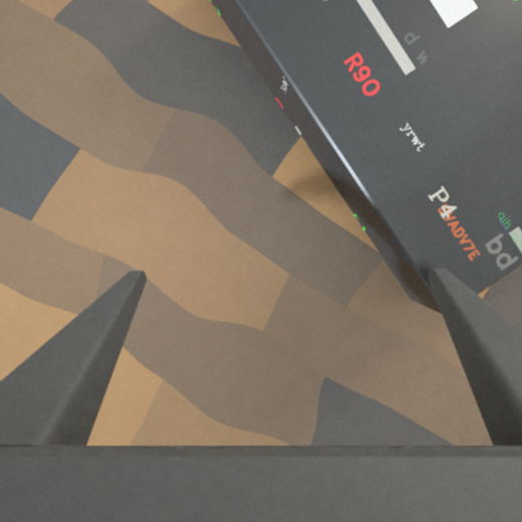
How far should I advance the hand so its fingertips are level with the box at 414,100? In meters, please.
0.041m or so.
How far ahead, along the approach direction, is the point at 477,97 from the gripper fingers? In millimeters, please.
42mm more.
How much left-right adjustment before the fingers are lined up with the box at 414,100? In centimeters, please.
4.4cm to the right or so.
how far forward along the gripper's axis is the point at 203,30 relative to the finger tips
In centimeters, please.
The point at 203,30 is 8.8cm ahead.
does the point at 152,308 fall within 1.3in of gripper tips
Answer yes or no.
No.
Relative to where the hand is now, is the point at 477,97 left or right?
Hmm, right.
